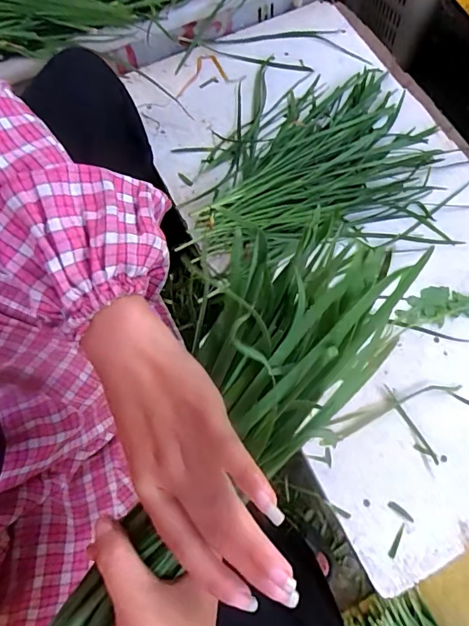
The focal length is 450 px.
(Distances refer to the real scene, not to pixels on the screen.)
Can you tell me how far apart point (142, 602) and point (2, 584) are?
18.3 centimetres

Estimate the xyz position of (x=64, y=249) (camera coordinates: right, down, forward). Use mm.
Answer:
(-91, -37, 244)

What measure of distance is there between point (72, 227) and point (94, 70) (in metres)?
0.309

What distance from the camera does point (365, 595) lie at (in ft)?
2.245

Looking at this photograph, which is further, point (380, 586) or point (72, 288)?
point (380, 586)

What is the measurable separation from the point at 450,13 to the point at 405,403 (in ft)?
2.154

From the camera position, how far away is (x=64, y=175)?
0.251 meters

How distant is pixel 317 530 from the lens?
70.3cm

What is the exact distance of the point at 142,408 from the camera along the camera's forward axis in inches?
9.50

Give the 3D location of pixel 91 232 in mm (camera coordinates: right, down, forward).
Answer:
(-78, -47, 248)

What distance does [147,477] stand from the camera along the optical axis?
23.6 centimetres

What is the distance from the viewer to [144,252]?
0.253 m

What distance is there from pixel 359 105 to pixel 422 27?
0.363 metres

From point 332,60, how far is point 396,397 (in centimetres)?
47.7

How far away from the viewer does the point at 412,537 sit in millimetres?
457

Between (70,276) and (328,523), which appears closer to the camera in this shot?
(70,276)

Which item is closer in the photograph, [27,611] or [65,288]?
[65,288]

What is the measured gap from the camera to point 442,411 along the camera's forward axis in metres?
0.486

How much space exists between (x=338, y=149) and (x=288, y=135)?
0.220 ft

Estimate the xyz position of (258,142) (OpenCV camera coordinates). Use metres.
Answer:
(0.033, -0.228, 0.563)

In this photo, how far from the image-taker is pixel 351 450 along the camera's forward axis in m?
0.485

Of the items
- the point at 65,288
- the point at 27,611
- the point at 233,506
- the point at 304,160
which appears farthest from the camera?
the point at 304,160

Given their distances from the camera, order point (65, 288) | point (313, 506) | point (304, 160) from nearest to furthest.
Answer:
point (65, 288) → point (304, 160) → point (313, 506)
